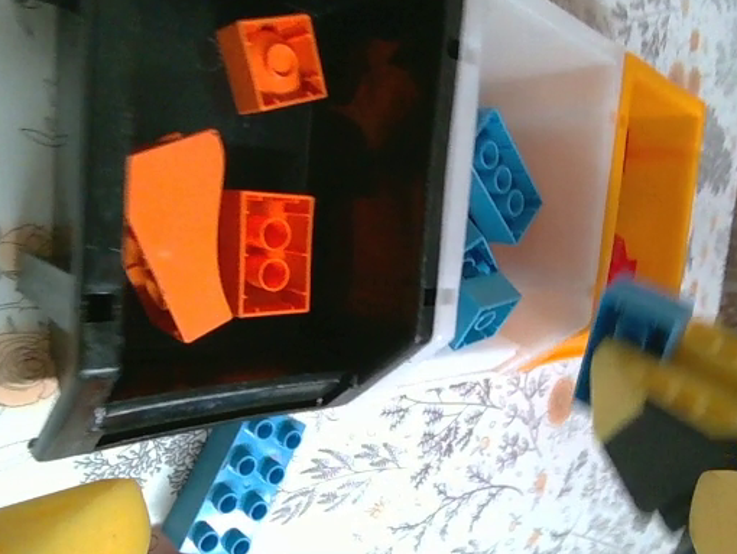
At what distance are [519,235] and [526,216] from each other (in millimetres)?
12

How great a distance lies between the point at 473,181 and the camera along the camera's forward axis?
10.46 inches

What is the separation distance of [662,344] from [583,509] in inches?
13.11

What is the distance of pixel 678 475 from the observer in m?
0.194

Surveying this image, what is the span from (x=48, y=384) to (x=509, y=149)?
0.222 meters

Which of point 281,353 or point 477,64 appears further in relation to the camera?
point 281,353

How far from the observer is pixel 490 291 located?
271 millimetres

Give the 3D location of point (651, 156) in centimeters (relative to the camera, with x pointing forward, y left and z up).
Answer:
(37.0, -19.1, 8.1)

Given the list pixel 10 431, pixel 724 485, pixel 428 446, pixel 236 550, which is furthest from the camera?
pixel 428 446

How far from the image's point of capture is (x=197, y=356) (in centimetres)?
22.9

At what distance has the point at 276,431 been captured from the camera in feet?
0.796

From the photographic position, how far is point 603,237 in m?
0.283

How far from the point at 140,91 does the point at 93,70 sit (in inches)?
3.30

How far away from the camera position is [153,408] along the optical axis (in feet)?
0.598

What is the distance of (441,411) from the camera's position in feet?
1.118

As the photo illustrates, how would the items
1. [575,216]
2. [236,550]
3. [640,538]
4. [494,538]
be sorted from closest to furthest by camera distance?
1. [236,550]
2. [575,216]
3. [494,538]
4. [640,538]

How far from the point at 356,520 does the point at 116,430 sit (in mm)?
169

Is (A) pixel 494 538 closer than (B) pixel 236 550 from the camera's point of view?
No

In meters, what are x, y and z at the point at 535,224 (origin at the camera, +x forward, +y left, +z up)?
(0.304, -0.092, 0.028)

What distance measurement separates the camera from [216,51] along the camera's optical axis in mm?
224

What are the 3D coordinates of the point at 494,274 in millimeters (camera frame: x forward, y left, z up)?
(285, -65, 1)

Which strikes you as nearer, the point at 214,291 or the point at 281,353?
the point at 214,291

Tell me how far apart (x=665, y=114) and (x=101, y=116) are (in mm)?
338
